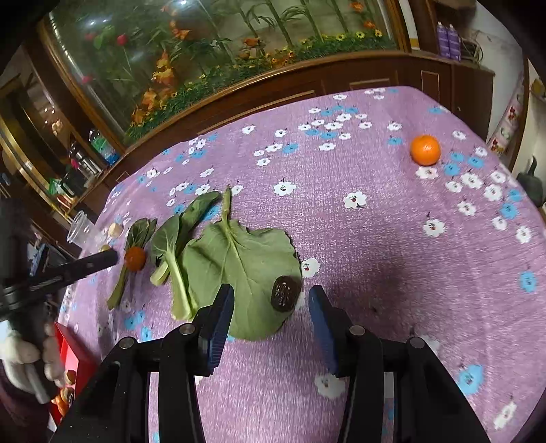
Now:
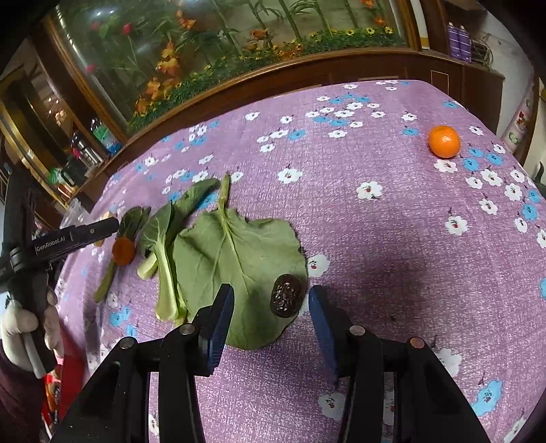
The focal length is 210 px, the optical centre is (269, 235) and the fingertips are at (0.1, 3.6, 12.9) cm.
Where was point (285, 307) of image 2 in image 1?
[283, 303]
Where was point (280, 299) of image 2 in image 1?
[279, 296]
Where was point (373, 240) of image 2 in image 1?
[357, 244]
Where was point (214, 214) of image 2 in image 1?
[219, 225]
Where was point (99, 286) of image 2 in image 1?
[111, 294]
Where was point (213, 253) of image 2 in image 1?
[219, 260]
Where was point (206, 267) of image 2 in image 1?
[215, 273]
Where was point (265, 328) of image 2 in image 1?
[267, 322]
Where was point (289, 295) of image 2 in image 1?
[286, 292]
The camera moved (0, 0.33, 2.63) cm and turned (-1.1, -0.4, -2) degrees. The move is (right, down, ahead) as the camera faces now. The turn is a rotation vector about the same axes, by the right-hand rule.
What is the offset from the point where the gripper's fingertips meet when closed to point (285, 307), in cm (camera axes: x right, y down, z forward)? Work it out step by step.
Same point in image 1: (283, 303)
Lens distortion: small
Corrected for the turn = (283, 303) rotated by (1.1, 0.4, 2) degrees = (282, 299)
Disparity in y = 299 - 307 = -8 px, too small to triangulate
Estimated depth ~ 11.9 cm
Right of the camera ~ 0.9 cm
Down from the camera ~ 4.3 cm
Offset = (right, down, depth) - fingertips = (0.9, 4.3, 11.9) - (0.1, 3.6, 12.9) = (0.8, 0.7, -1.0) cm
Between the fingers? yes
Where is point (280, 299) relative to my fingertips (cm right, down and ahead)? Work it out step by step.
Same point in image 1: (279, 296)
Lens distortion: small
Corrected for the turn = (279, 296) rotated by (1.1, 0.4, 2) degrees = (278, 292)
Disparity in y = 292 - 299 = -7 px, too small to triangulate
Estimated depth ~ 12.1 cm
Right of the camera = (x - centre x) * depth / focal length = (280 - 269) * 12.1 / 210 = 0.6 cm
Down from the camera = (y - centre y) * depth / focal length = (299 - 235) * 12.1 / 210 = 3.7 cm
Offset = (right, down, depth) - fingertips = (0.6, 3.7, 12.1) - (0.1, 3.6, 12.9) = (0.5, 0.1, -0.8) cm
Between the fingers? yes
